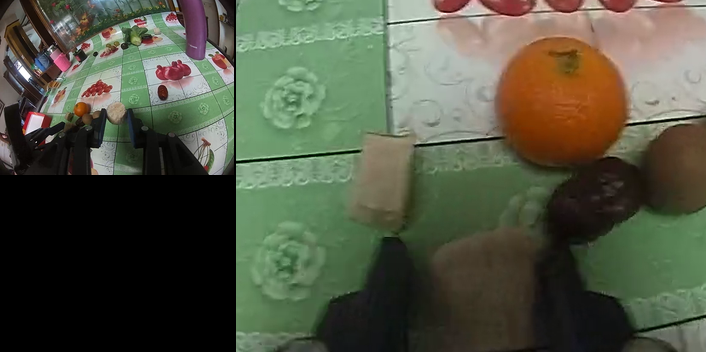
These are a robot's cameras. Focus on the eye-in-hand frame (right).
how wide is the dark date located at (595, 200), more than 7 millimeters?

yes

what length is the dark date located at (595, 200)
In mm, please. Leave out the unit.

28

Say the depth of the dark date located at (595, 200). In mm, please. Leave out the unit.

123

